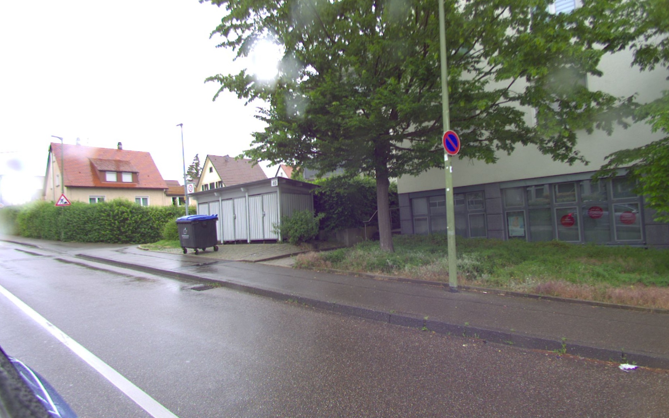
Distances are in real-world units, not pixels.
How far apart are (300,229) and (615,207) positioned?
29.4 feet

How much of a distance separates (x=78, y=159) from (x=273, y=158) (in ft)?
130

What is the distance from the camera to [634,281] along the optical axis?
5.58 m

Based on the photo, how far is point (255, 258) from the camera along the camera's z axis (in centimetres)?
1065

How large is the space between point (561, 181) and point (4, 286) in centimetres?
1446

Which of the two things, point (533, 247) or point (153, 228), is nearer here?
point (533, 247)

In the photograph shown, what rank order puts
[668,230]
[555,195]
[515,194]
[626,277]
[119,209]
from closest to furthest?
[626,277] → [668,230] → [555,195] → [515,194] → [119,209]

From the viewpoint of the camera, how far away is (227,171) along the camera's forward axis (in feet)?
180

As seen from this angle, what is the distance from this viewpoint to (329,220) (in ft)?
46.1

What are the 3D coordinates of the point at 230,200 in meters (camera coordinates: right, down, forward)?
(-4.12, -0.31, 14.20)

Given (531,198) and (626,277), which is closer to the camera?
(626,277)

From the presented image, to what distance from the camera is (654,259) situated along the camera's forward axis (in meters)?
7.38

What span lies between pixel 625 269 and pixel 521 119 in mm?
3566

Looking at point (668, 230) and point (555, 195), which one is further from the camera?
point (555, 195)

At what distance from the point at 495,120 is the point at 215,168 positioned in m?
50.8

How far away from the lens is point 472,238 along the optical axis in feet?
39.8

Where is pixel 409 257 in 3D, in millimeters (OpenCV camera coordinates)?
(1674, 1051, 8080)

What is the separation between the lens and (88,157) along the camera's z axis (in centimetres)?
4121

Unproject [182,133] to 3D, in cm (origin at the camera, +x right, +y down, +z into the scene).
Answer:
(-827, -401, 1942)

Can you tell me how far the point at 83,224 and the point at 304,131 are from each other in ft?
60.5

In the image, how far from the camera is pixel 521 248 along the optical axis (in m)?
8.73

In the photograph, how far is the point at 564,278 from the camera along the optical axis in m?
5.91

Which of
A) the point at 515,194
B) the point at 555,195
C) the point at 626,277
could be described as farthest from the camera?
the point at 515,194
